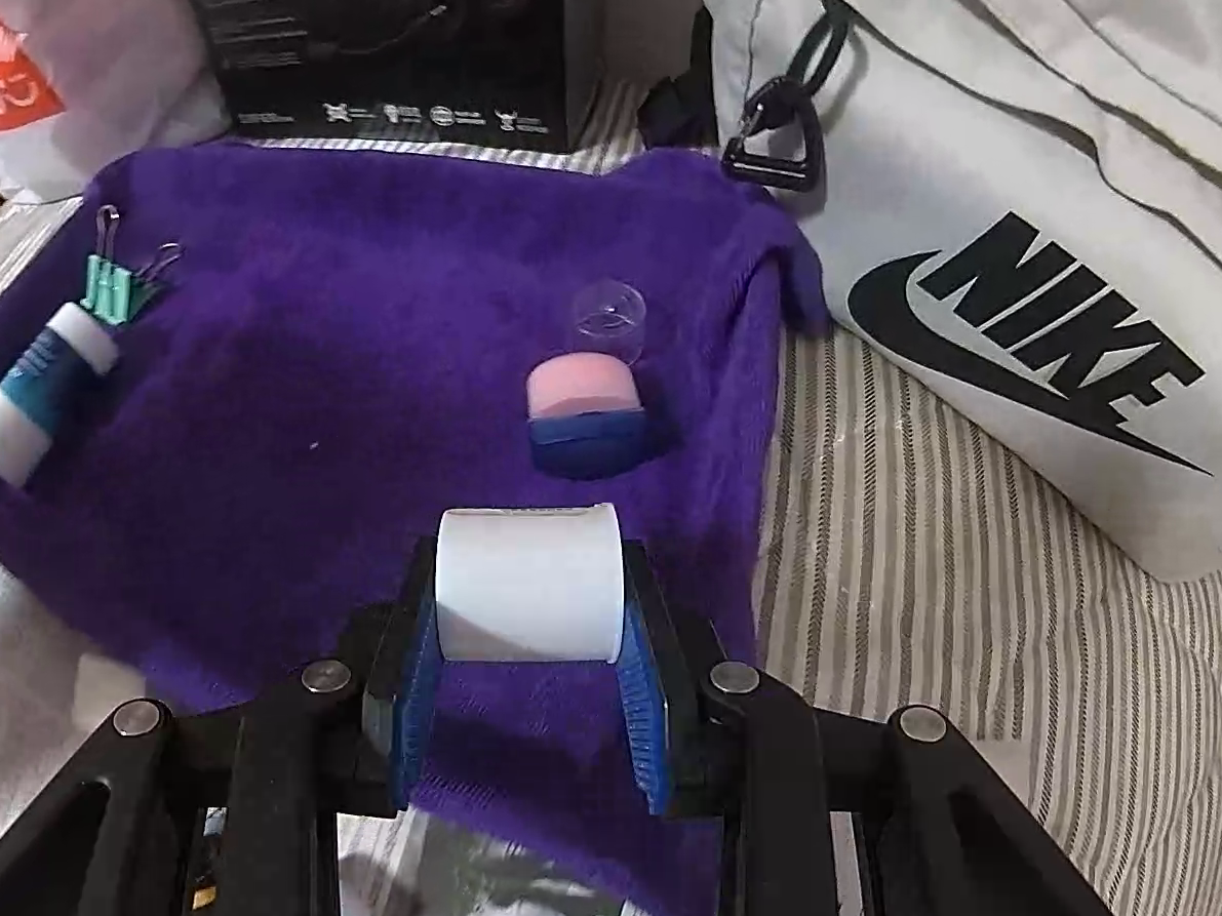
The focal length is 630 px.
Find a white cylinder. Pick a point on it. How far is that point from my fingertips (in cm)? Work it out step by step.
Where the fingertips would meet: at (535, 569), depth ≈ 12.9 cm
White cylinder: at (530, 585), depth ≈ 10.2 cm
Ahead = object depth − fingertip depth = 10.2 − 12.9 = -2.7 cm
Right of the fingertips ≈ -0.1 cm
Down from the fingertips ≈ -0.5 cm
Distance = √(ahead² + right² + down²) = √((-2.7)² + (-0.1)² + (-0.5)²) = 2.7 cm
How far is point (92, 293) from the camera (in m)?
0.247
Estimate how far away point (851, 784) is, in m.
0.062
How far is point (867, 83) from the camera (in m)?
0.149
